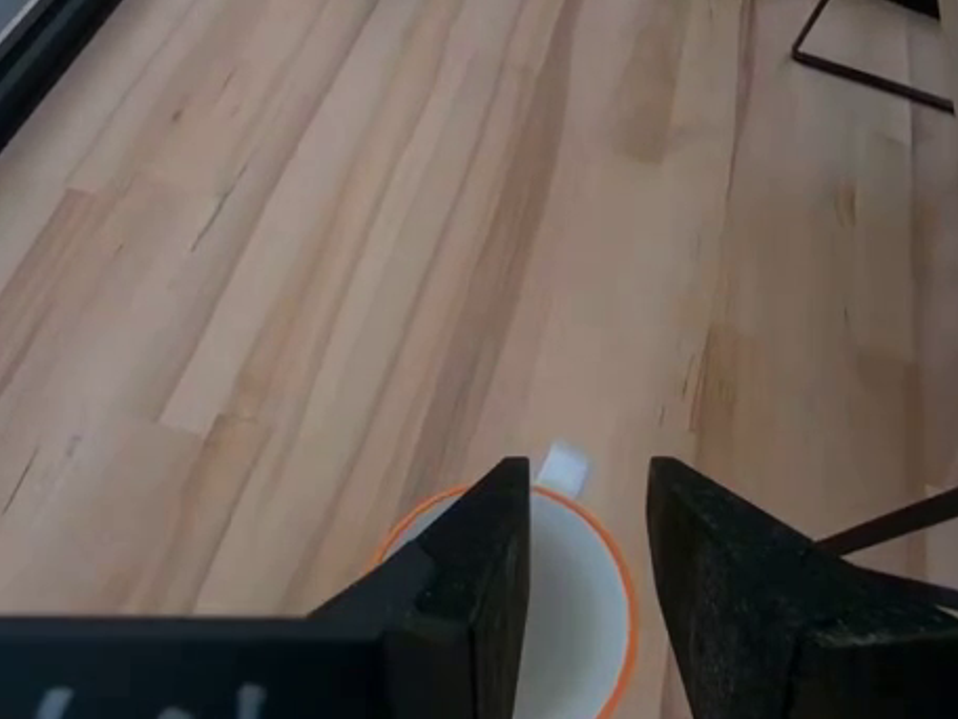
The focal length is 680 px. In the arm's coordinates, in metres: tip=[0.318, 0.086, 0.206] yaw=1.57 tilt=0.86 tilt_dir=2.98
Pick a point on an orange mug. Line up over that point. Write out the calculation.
Orange mug: pixel (566, 610)
Going straight down, the gripper lands at: (472, 656)
Gap right in the picture ≈ 0.020 m
Gap up in the picture ≈ 0.003 m
Picture right, in the arm's axes = (cos(yaw), sin(yaw)) = (cos(1.57), sin(1.57)) = (0.001, 1.000)
Picture up, in the arm's axes = (-sin(yaw), cos(yaw)) = (-1.000, 0.001)
Move = gap right × picture right + gap up × picture up = 0.020 × (0.001, 1.000) + 0.003 × (-1.000, 0.001) = (-0.003, 0.020) m
New position = tip + move = (0.318, 0.086) + (-0.003, 0.020) = (0.315, 0.106) m
Length of the move = √((-0.003)² + 0.020²) = 0.02022 m
Lined up before moving (within 0.02 m)? 0.02022 ≥ 0.02, so no
